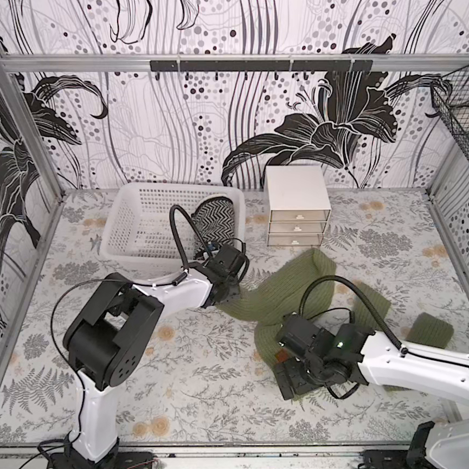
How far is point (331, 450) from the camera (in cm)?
78.4
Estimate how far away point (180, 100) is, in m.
1.040
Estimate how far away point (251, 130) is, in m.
1.125
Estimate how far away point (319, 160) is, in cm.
119.0
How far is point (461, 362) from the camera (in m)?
0.488
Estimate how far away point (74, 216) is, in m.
1.177
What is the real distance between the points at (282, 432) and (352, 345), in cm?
32.3
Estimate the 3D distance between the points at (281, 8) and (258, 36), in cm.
7.5
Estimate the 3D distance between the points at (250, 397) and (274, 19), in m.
0.829
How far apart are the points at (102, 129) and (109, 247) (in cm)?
34.2
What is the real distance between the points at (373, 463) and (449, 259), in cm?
58.5
